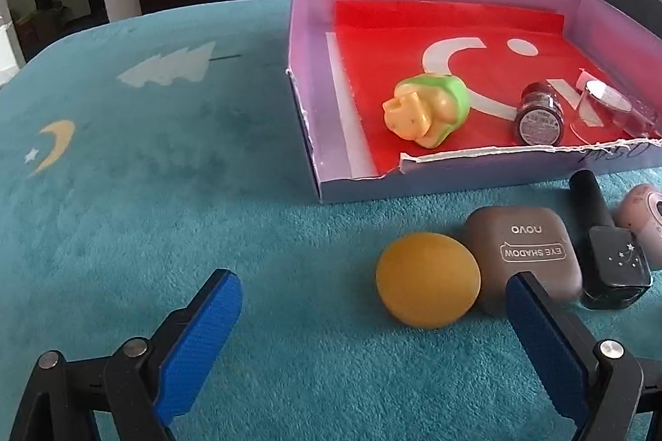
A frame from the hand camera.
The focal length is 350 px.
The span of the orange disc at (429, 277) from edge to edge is 0.037 metres.
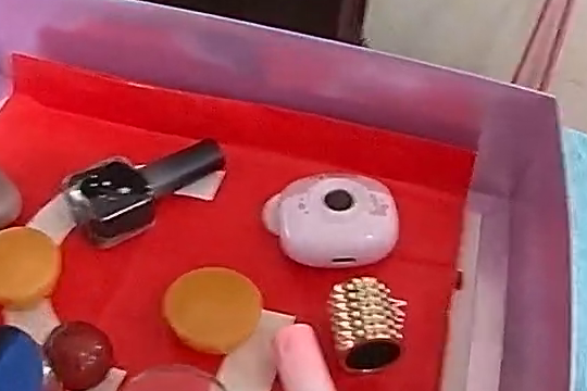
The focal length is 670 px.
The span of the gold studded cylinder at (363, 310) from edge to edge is 0.028 metres.
